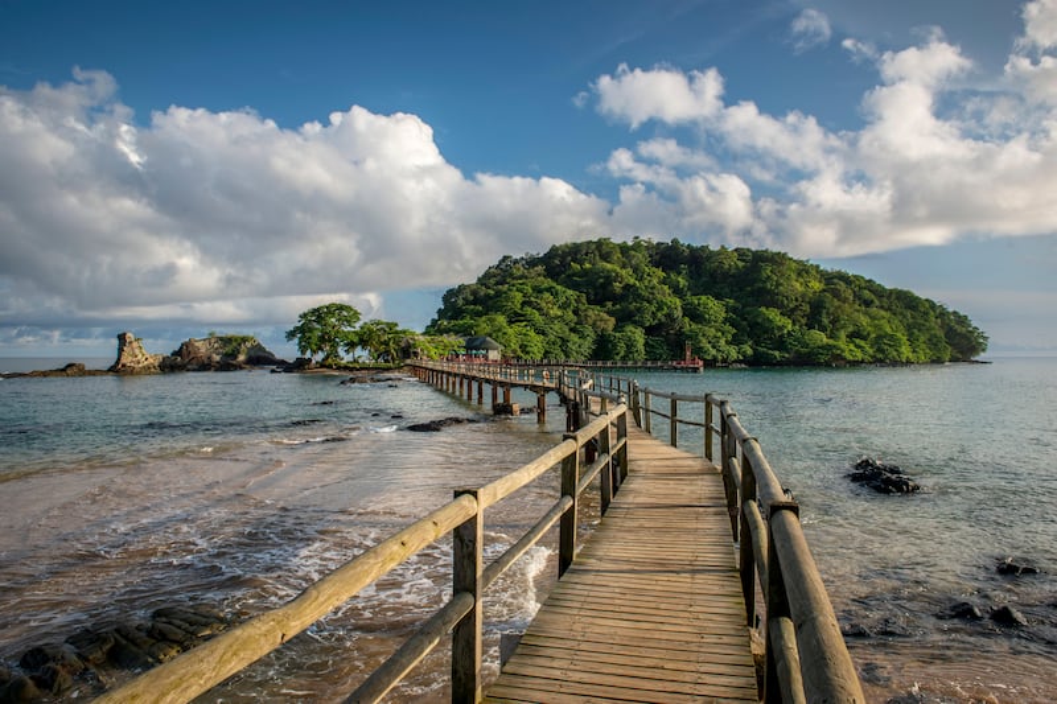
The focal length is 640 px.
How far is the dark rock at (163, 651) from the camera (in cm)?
553.1
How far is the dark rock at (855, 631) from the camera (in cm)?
644.5
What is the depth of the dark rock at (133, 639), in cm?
571.5
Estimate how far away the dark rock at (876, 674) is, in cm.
559.0
